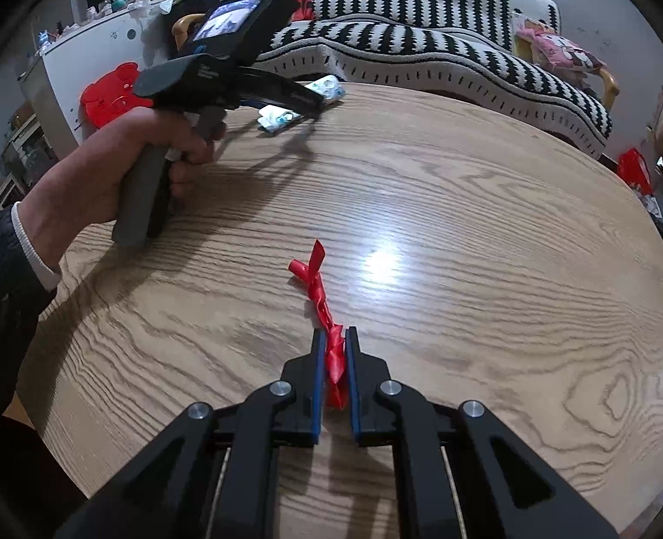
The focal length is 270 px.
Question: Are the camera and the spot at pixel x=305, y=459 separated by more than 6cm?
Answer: yes

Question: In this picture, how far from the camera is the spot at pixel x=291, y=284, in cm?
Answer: That's 15.2cm.

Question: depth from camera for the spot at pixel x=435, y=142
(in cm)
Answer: It's roughly 22.8cm from the lens.

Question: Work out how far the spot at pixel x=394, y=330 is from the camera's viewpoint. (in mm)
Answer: Close to 135mm.

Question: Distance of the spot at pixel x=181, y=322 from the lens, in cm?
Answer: Roughly 14.0cm from the viewpoint.

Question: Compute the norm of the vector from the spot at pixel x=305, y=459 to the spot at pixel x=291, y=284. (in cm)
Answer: Estimated: 9.6cm.

